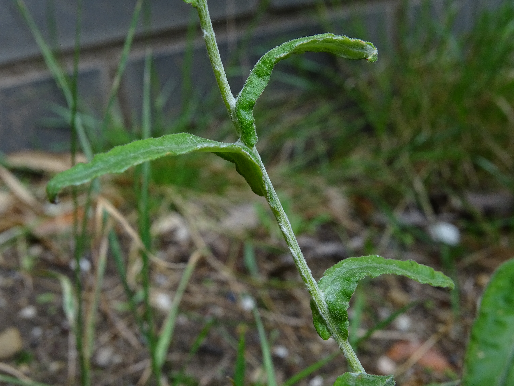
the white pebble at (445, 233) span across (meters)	0.01
